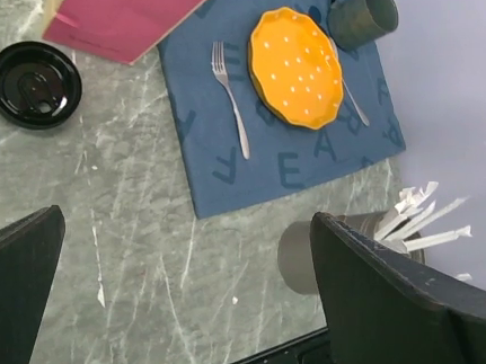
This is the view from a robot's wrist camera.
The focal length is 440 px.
So is the black lid left of the fingers, or right of them?
left
how far do I still have to push forward to be even with the black lid
In centimetres, please. Round it. Write numbers in words.
twenty-eight centimetres
